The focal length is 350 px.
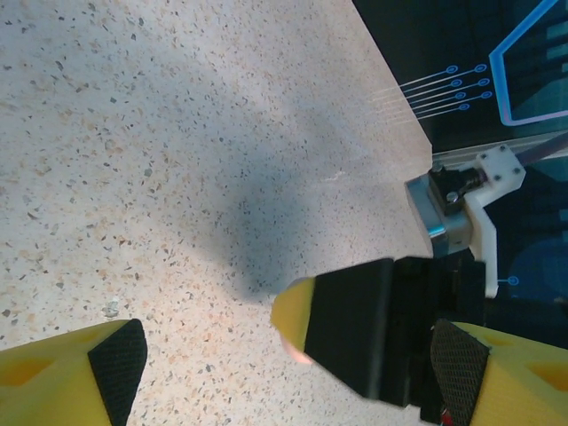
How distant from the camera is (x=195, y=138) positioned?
0.213 m

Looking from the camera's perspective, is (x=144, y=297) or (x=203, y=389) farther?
(x=203, y=389)

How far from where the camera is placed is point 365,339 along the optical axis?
145 millimetres

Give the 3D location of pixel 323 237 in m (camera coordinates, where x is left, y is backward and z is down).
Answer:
(-0.038, -0.332, 0.024)

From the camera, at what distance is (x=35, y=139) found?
0.466 feet

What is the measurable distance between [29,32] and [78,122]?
1.55 inches

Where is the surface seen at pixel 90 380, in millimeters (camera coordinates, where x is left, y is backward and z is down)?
(39, -69, 34)

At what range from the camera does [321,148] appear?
346mm

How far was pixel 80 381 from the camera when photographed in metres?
0.067

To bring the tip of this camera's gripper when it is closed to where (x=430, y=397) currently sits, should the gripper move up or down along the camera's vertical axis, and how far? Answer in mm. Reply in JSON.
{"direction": "down", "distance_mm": 43}

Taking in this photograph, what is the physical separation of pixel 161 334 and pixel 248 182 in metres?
0.117

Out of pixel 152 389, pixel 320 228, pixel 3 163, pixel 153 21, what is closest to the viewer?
pixel 3 163

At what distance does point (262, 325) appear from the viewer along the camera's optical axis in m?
0.246

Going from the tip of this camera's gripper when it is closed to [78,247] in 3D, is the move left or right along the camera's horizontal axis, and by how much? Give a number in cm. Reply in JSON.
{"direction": "left", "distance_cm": 9.2}

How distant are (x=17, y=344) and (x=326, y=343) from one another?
0.402 ft

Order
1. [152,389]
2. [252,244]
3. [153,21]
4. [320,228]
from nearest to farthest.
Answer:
[152,389], [153,21], [252,244], [320,228]

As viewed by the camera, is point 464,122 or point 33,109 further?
point 464,122

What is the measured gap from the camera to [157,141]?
191mm

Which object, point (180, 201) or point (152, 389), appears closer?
point (152, 389)

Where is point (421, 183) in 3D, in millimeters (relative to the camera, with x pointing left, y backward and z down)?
(-77, -192, -16)

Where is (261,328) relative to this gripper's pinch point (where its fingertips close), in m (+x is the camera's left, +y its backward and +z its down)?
(0.017, -0.152, 0.048)

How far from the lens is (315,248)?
0.317 metres

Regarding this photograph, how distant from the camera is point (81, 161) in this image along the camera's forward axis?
0.512 feet

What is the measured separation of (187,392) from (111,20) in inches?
7.93

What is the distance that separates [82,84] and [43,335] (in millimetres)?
111

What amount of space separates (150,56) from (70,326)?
5.68 inches

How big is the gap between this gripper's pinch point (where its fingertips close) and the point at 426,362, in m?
0.082
